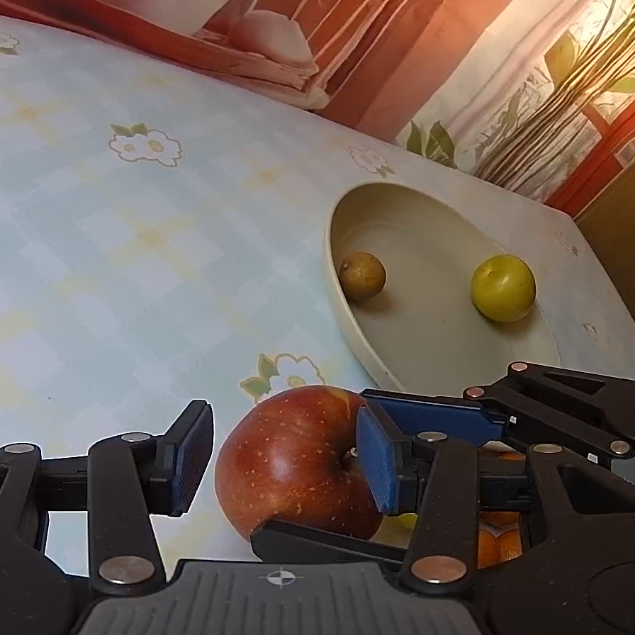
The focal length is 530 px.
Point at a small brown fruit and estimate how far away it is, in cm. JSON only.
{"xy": [361, 273], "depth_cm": 27.8}
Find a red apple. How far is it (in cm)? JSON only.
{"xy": [286, 463], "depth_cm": 14.0}
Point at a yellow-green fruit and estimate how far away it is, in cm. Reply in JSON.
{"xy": [503, 286], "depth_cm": 33.1}
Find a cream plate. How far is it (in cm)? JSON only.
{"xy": [420, 338], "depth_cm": 30.4}
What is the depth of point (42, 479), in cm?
8.5
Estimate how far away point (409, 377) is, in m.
0.28
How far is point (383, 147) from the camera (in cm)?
46.3
